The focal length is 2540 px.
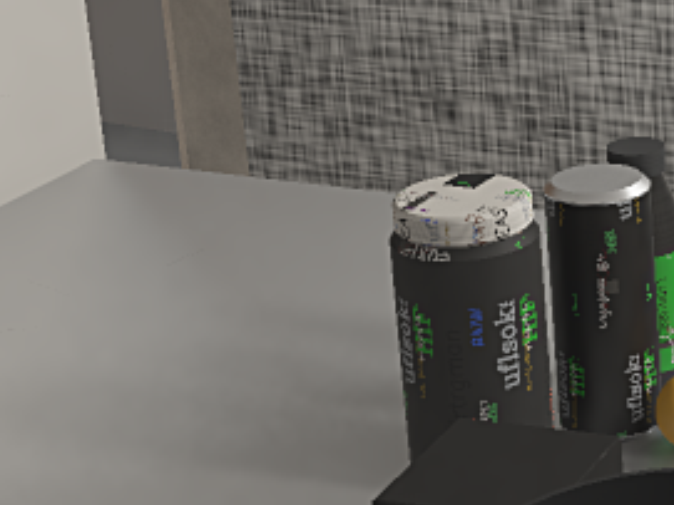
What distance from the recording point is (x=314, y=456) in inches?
51.03

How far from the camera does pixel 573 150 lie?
1.832 meters

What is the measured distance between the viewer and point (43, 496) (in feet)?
4.213

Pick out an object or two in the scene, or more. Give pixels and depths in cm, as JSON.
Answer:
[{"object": "jar", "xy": [468, 304], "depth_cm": 119.3}]

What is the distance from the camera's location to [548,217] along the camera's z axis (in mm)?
1249

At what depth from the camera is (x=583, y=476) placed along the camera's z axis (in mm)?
1074
